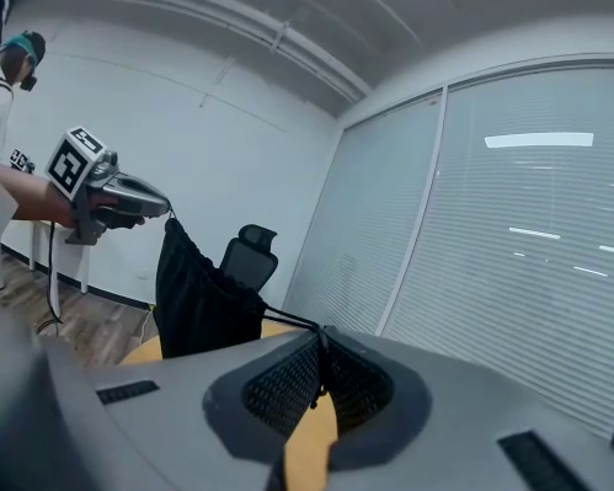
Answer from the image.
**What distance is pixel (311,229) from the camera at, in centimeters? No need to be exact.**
172 centimeters

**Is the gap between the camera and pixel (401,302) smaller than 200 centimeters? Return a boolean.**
true

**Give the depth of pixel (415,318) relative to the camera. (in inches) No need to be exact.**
27 inches

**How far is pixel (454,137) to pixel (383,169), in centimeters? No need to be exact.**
48 centimeters

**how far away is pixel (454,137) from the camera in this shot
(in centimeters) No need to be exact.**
68 centimeters

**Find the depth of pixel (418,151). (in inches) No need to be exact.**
34 inches

